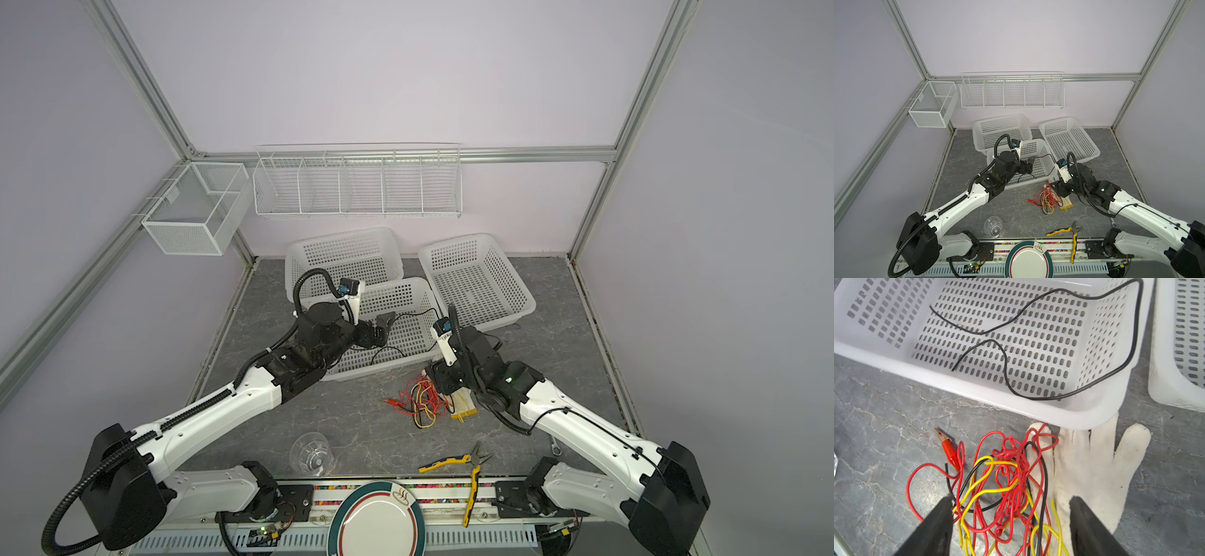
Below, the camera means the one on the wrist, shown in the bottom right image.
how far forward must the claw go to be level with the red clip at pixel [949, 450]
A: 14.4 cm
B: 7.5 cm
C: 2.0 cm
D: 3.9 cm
A
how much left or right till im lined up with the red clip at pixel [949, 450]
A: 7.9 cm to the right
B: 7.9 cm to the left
B
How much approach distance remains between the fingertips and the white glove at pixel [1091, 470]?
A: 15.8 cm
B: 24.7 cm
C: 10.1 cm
C
